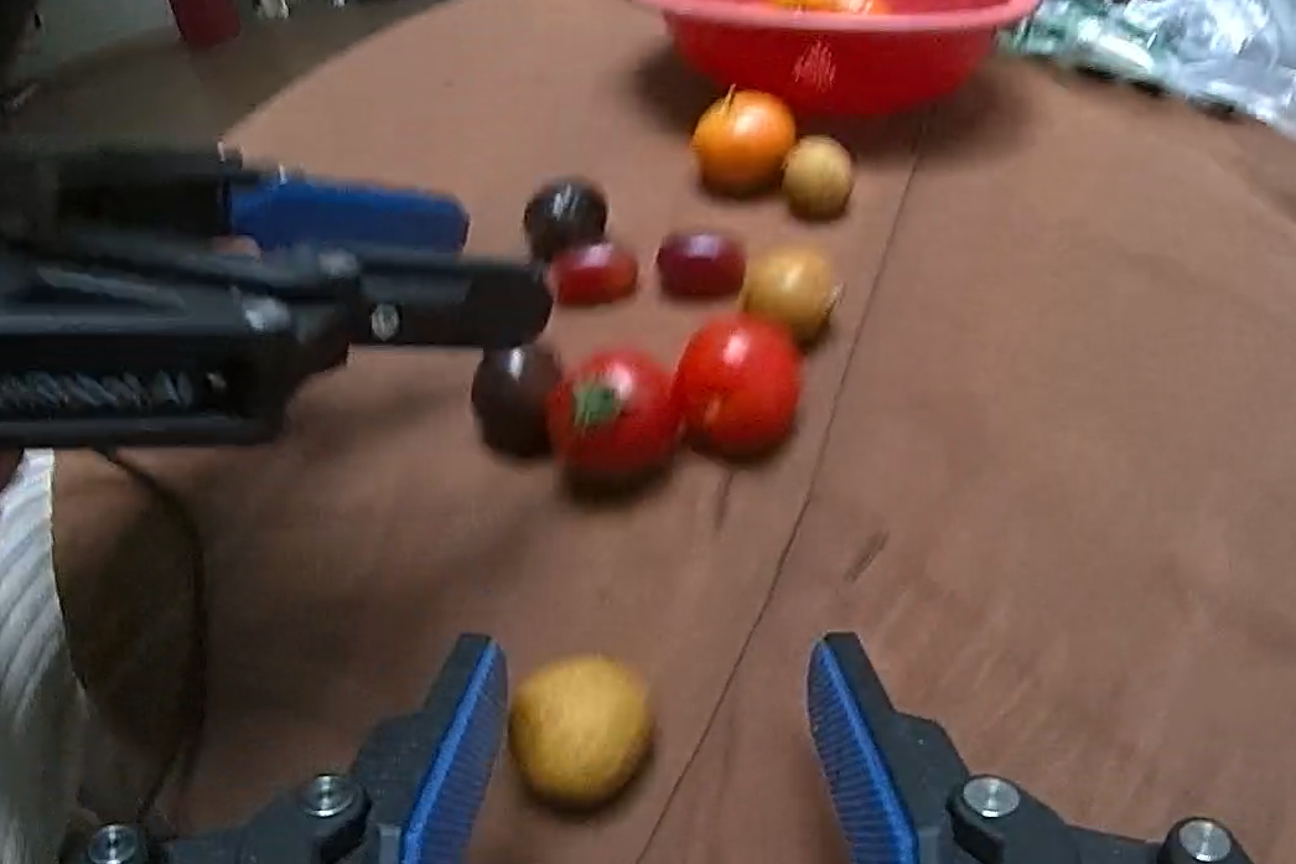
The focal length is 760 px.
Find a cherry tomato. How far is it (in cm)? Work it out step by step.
Position in the image: (737, 378)
Endpoints: (738, 316), (738, 456)
Apparent span = 456 - 316 = 140 px
Actual span ~ 3.3 cm
Distance = focal length * actual span / apparent span = 760 * 3.3 / 140 = 17.9 cm
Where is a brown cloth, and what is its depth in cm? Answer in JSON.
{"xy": [1144, 474], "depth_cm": 17.1}
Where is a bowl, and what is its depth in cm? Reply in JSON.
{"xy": [896, 60], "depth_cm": 25.6}
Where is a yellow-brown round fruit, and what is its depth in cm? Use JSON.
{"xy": [579, 714], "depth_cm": 13.1}
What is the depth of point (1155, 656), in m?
0.140
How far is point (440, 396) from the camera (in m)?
0.216
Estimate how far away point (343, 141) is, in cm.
34.9
